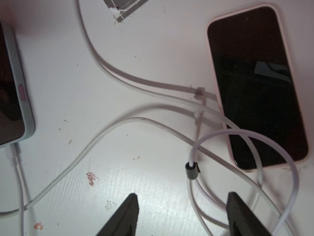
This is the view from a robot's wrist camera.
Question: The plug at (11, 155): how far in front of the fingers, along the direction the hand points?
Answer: 9.0 centimetres.

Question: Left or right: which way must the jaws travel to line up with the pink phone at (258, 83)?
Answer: Right.

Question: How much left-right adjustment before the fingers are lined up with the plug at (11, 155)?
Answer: 21.2 centimetres left.

